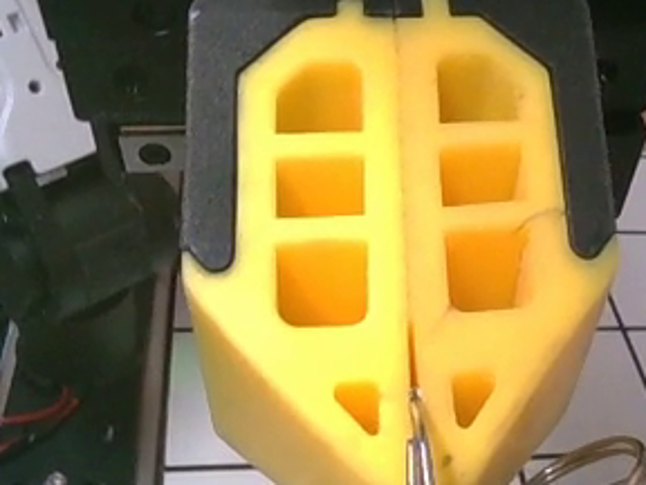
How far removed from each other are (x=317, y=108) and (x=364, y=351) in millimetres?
34

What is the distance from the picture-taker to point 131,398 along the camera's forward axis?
0.503 meters

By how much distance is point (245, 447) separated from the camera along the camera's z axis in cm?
11.5

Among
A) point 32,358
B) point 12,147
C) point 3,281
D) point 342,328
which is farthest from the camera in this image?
point 32,358

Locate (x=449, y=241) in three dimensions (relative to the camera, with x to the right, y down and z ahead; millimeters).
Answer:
(15, 0, 103)

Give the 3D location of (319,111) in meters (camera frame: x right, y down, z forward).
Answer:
(0.000, -0.017, 0.114)

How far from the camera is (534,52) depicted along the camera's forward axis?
11.0cm

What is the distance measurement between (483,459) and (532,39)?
5.3 cm

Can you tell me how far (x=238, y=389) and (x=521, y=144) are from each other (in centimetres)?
4.5

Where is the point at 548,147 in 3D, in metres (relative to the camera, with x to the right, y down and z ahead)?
(0.027, -0.012, 0.106)

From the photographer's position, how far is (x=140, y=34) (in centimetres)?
13.9

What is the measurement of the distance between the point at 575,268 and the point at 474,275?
0.041ft

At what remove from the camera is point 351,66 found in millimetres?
110

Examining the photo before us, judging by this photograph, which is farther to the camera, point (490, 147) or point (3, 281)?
point (3, 281)

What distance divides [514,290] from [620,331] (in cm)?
51.5

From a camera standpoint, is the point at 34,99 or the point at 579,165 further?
the point at 34,99

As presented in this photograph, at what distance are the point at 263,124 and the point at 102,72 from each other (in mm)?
50

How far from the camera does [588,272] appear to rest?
0.328ft

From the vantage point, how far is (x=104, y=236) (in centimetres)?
43.0

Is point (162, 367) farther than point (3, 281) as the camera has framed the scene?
Yes

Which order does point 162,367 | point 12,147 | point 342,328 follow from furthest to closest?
point 162,367
point 12,147
point 342,328

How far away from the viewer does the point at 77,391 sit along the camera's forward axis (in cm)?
49.4

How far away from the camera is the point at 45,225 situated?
1.360 feet
